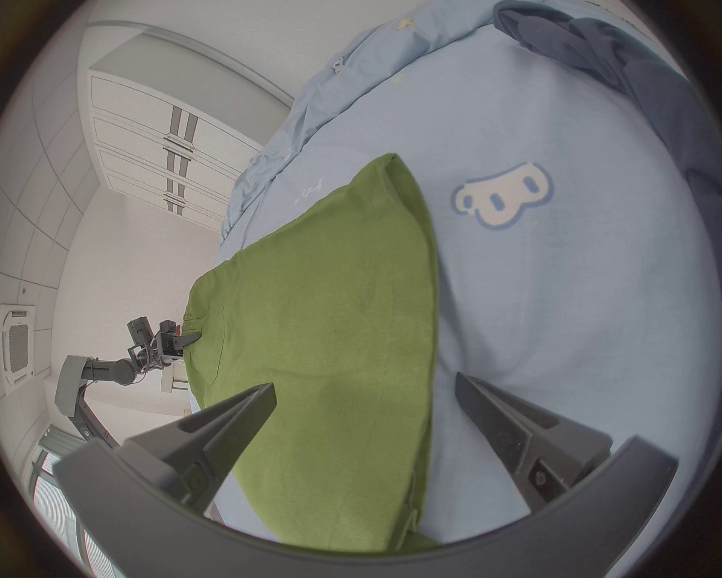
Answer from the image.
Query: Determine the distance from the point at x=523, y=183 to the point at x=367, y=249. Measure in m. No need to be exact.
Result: Approx. 0.09 m
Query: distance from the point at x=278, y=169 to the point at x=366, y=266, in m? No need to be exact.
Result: Approx. 0.51 m
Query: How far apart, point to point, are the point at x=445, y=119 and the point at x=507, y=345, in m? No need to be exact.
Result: Approx. 0.17 m
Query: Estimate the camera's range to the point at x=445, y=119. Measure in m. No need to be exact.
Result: Approx. 0.12 m
